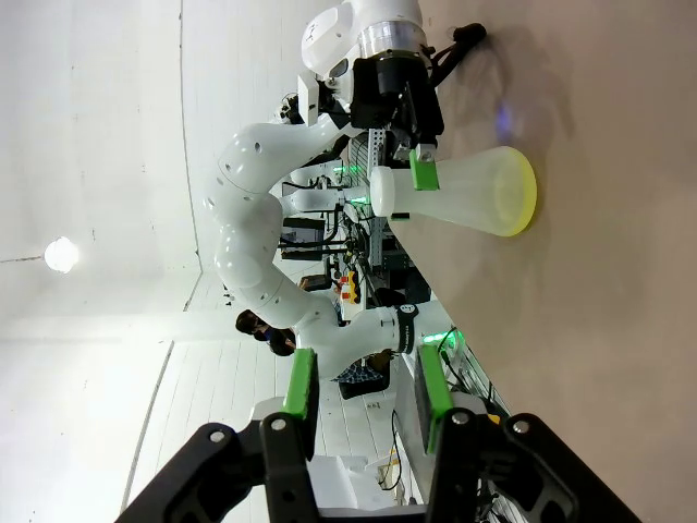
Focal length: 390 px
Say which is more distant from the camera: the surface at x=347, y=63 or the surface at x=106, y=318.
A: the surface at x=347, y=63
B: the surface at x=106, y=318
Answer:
B
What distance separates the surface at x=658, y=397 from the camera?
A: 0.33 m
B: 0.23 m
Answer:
B
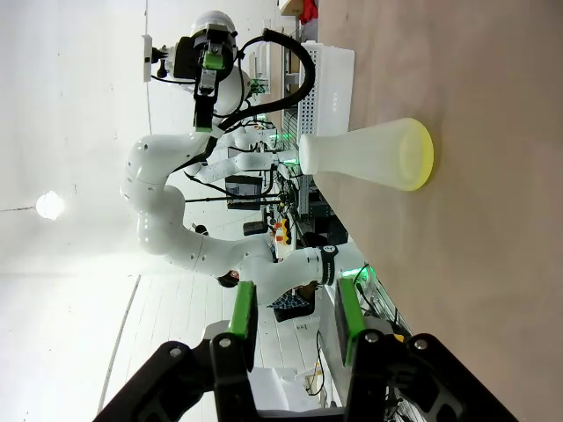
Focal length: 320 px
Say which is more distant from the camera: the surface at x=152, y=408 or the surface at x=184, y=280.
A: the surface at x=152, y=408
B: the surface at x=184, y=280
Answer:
B
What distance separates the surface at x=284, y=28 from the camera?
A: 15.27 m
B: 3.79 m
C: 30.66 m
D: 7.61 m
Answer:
B
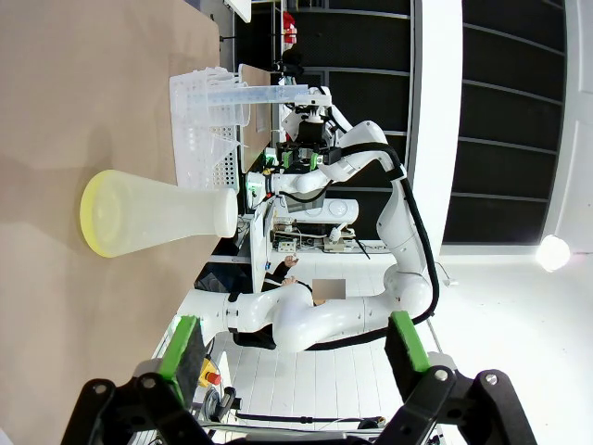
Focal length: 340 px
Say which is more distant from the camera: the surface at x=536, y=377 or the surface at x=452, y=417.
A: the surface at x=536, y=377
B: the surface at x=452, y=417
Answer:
A
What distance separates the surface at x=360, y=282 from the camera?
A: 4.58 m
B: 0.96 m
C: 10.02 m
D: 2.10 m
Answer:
A
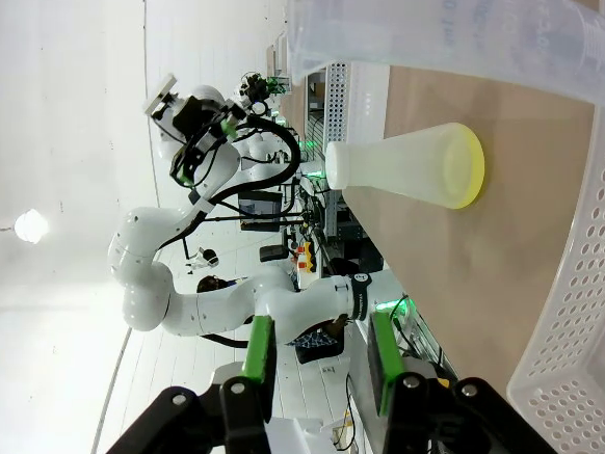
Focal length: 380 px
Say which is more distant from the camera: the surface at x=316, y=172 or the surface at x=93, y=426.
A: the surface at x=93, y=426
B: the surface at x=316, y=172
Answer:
A
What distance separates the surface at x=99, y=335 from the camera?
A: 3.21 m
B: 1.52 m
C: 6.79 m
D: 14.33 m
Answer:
A
